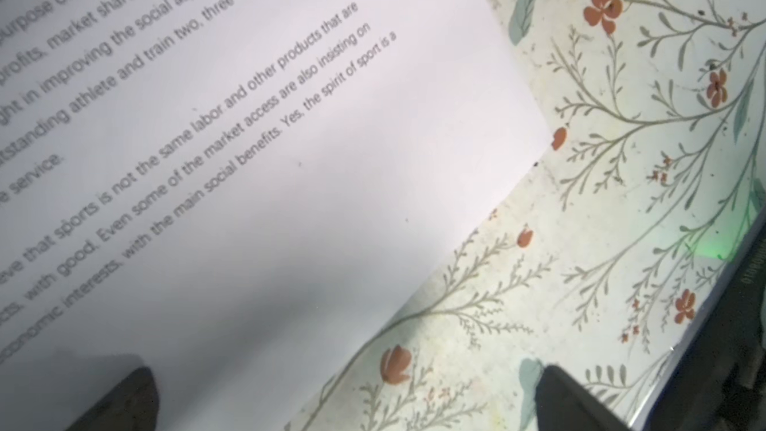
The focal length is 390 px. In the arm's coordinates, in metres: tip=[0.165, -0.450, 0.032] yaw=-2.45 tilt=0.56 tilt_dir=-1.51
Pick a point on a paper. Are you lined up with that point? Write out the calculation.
Paper: pixel (167, 109)
Spot straight below the gripper: (317, 354)
Gap right in the picture ≈ -0.039 m
Gap up in the picture ≈ 0.065 m
Picture right, in the arm's axes = (cos(yaw), sin(yaw)) = (cos(-2.45), sin(-2.45)) = (-0.770, -0.638)
Picture up, in the arm's axes = (-sin(yaw), cos(yaw)) = (0.638, -0.770)
Move = gap right × picture right + gap up × picture up = -0.039 × (-0.770, -0.638) + 0.065 × (0.638, -0.770) = (0.072, -0.025) m
New position = tip + move = (0.165, -0.450) + (0.072, -0.025) = (0.237, -0.475) m
Distance to move = √(0.072² + (-0.025)²) = 0.076 m
Lined up (within 0.02 m)? 0.076 ≥ 0.02, so no
